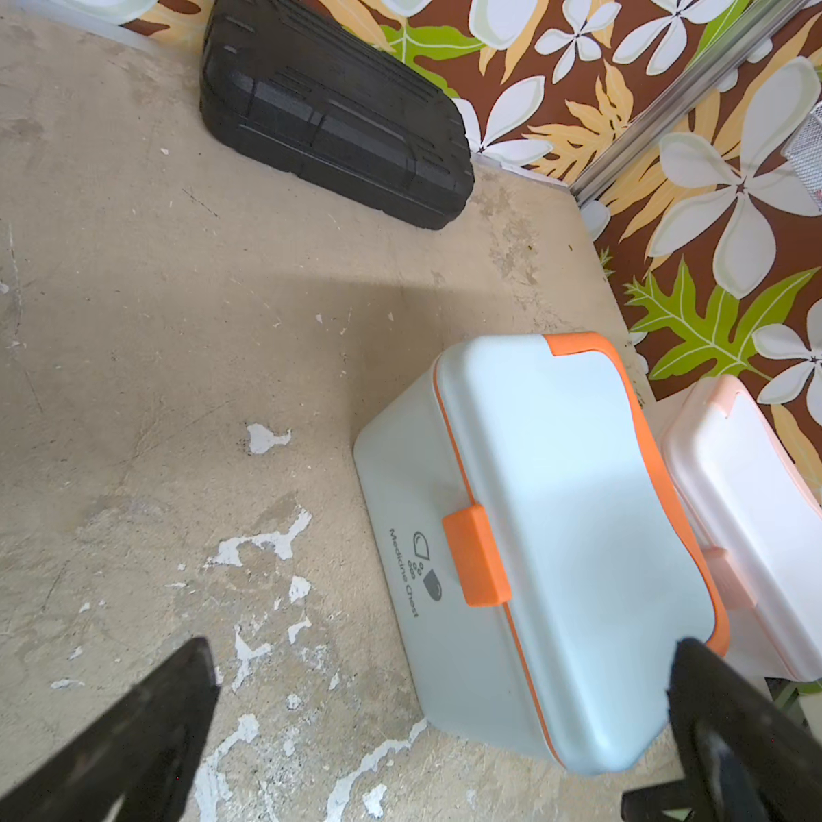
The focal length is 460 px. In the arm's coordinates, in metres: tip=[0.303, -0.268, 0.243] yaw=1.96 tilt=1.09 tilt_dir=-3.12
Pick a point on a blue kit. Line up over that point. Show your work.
Blue kit: at (572, 533)
Going straight down, the gripper lands at: (215, 676)
Error right in the image ≈ 0.128 m
Error up in the image ≈ 0.060 m
Image right, in the arm's axes = (cos(yaw), sin(yaw)) = (cos(1.96), sin(1.96)) = (-0.379, 0.925)
Image up, in the arm's axes = (-sin(yaw), cos(yaw)) = (-0.925, -0.379)
Move = error right * image right + error up * image up = 0.128 * (-0.379, 0.925) + 0.060 * (-0.925, -0.379) = (-0.104, 0.096) m
New position = tip + move = (0.303, -0.268) + (-0.104, 0.096) = (0.199, -0.172) m
Distance to move = sqrt((-0.104)^2 + 0.096^2) = 0.142 m
Lined up before the move (within 0.02 m)? 0.142 >= 0.02, so no
